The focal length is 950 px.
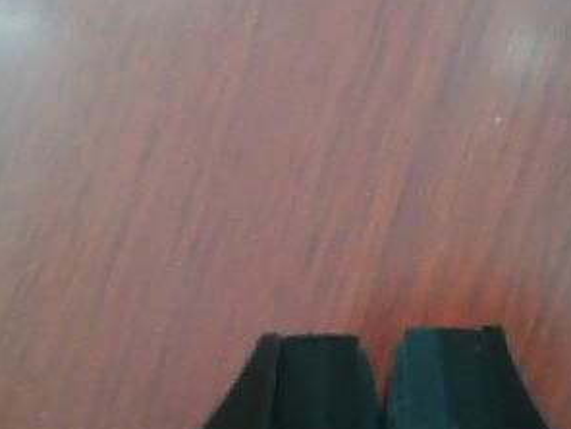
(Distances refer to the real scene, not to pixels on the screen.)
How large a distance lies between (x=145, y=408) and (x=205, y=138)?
46 millimetres

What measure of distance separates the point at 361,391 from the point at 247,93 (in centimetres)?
7.6

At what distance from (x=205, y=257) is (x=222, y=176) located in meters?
0.014

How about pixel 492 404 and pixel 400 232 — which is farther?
pixel 400 232

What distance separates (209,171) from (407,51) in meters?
0.040

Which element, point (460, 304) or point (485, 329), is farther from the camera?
point (460, 304)

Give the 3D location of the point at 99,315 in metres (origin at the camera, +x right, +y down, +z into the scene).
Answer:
(-0.031, 0.017, 0.164)

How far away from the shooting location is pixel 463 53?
160 millimetres

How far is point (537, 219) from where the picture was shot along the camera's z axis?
0.154 metres

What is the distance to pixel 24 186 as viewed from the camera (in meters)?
0.169

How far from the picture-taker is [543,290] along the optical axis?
15.3cm

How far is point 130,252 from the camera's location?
16.4cm

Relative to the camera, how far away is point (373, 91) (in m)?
0.161

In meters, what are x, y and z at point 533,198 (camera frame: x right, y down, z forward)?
(0.041, -0.003, 0.155)

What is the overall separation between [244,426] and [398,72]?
83mm

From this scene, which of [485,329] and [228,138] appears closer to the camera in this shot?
[485,329]

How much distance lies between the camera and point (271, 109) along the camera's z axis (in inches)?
6.44

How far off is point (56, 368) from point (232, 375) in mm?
29

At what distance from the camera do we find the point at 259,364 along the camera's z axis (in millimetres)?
109

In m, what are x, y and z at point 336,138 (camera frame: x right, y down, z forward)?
(0.009, -0.013, 0.161)

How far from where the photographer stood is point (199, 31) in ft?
0.551
